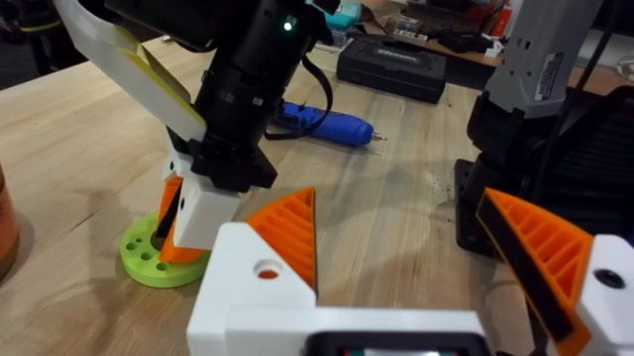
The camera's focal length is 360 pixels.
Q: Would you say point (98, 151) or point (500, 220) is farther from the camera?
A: point (98, 151)
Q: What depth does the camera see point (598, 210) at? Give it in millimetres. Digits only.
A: 384
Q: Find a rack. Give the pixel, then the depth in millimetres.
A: Not in the image
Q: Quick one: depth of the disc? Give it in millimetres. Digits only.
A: 323
